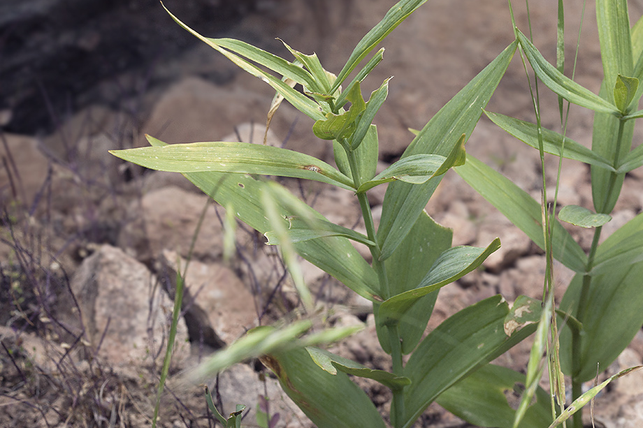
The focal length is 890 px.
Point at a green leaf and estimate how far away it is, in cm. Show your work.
Position in the image: (235, 161)
Opposite edges: (111, 150), (353, 181)
Apparent size = sqrt((353 - 111)^2 + (181 - 150)^2) = 244 px
Real size: about 11.4 cm
Depth = focal length * real size / apparent size = 890 * 11.4 / 244 = 41.6 cm
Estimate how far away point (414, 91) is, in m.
0.800
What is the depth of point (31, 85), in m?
0.774
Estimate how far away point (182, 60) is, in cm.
82.6
